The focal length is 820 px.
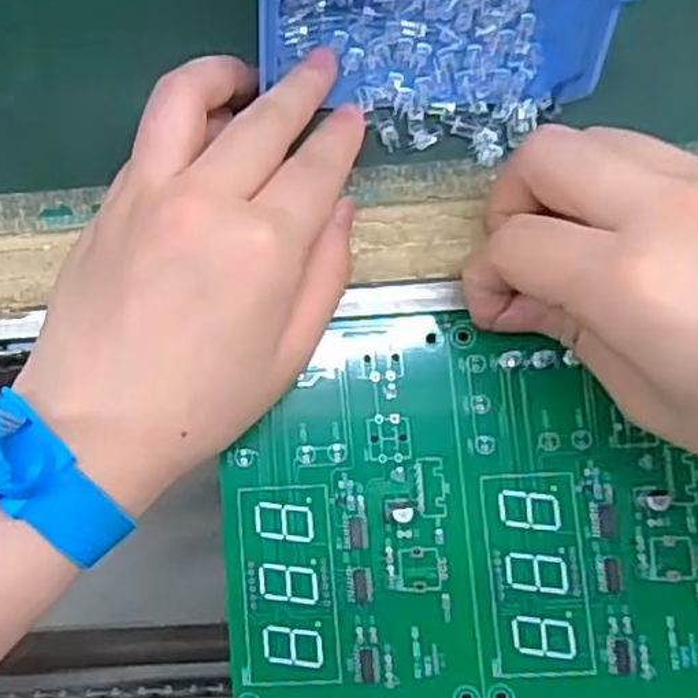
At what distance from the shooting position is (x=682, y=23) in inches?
11.86

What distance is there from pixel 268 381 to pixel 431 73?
0.394ft

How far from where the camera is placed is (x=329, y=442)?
27.2 centimetres

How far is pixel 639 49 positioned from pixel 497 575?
18.0 cm

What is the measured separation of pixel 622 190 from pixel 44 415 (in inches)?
6.45

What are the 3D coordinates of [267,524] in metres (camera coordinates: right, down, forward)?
(-0.028, 0.057, 0.265)

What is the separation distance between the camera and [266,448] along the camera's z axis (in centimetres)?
26.9

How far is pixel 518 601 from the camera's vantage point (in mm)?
273

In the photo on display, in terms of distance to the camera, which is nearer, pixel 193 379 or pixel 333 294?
pixel 193 379

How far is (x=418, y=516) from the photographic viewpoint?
27.2 centimetres

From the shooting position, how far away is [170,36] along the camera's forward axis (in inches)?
11.14

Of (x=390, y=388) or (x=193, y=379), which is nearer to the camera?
(x=193, y=379)

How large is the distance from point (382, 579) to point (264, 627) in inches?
1.59

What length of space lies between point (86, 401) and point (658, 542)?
184 millimetres

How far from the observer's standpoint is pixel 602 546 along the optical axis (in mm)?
279

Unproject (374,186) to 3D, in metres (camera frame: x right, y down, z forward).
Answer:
(0.006, -0.053, 0.274)

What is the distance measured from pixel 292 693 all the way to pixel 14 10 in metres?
0.248

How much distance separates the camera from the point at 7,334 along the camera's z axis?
0.259 m

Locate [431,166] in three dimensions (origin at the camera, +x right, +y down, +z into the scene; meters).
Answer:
(0.024, -0.060, 0.277)

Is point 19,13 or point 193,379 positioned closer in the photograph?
point 193,379

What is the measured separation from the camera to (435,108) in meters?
0.280
